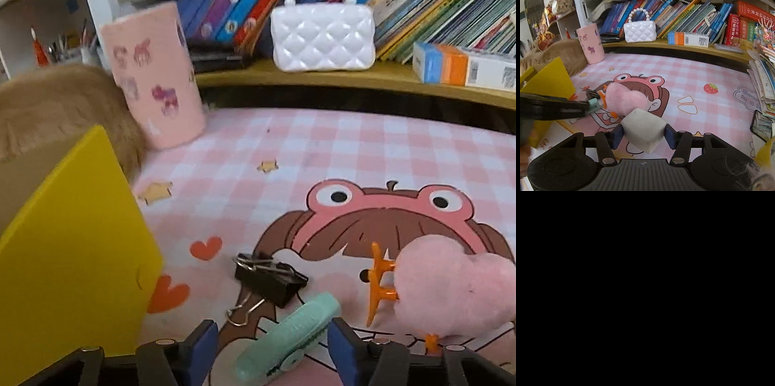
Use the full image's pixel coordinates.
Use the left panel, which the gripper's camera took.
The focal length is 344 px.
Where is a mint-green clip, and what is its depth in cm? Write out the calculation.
Position in the image: (288, 347)
Edge pixels: (236, 381), (339, 303)
Apparent size = √((339 − 236)² + (381 − 303)²) = 129 px
True size ≈ 6.9 cm
Distance = focal length × true size ÷ apparent size = 344 × 6.9 ÷ 129 = 18.4 cm
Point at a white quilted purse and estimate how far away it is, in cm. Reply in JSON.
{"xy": [322, 38], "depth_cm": 35.1}
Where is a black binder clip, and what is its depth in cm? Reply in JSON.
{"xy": [269, 279], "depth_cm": 20.9}
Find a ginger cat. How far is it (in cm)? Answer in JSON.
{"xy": [44, 111], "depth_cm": 30.0}
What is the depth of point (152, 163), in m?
0.35
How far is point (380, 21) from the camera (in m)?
0.36
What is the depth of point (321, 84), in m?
0.40
